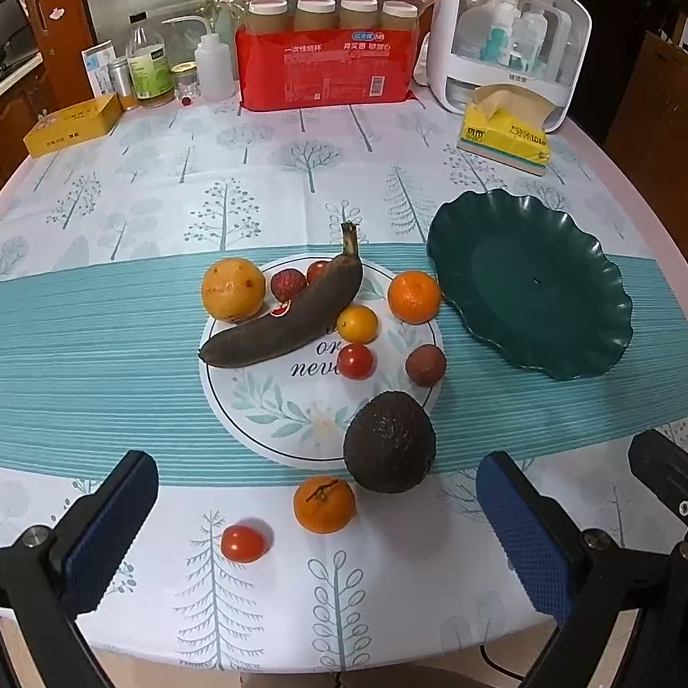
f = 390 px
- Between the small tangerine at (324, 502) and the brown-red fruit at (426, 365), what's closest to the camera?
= small tangerine
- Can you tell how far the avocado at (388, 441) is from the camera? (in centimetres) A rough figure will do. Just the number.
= 22
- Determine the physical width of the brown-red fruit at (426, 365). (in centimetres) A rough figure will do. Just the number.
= 3
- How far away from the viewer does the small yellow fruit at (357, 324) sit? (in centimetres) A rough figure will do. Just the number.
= 29
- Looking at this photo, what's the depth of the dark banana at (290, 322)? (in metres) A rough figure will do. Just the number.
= 0.29
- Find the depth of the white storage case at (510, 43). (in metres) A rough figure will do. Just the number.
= 0.42
